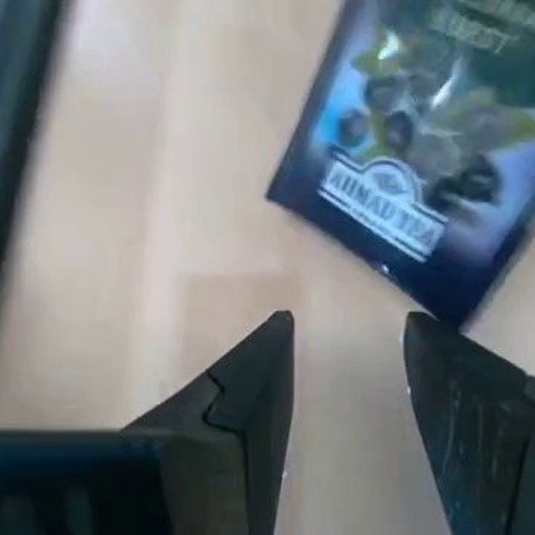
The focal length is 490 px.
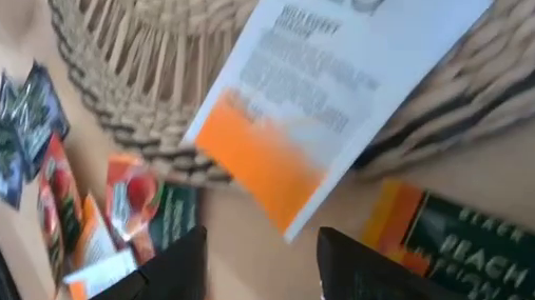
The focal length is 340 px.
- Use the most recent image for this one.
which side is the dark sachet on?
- Left.
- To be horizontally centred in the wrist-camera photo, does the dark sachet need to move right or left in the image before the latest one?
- Left.
